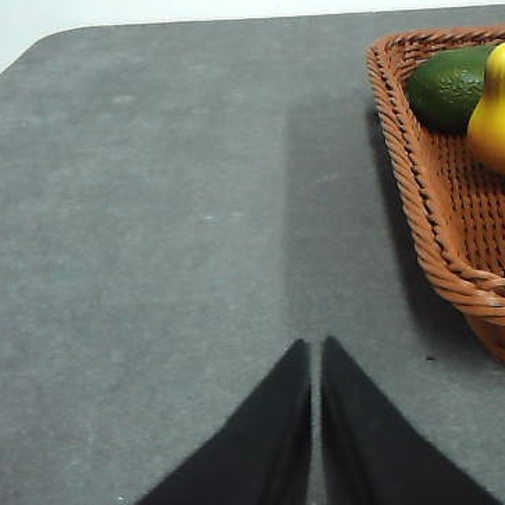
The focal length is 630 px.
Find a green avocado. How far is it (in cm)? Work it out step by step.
Location: (443, 89)
Endpoints: (432, 127), (455, 49)
Apparent size = sqrt((455 - 432)**2 + (127 - 49)**2) = 81 px
Physical size ~ 5.2 cm
Depth = focal length * physical size / apparent size = 630 * 5.2 / 81 = 40.4 cm
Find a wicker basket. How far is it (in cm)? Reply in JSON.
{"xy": [477, 221], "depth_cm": 34.1}
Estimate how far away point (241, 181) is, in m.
0.41
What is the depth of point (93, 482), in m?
0.23
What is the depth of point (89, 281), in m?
0.33
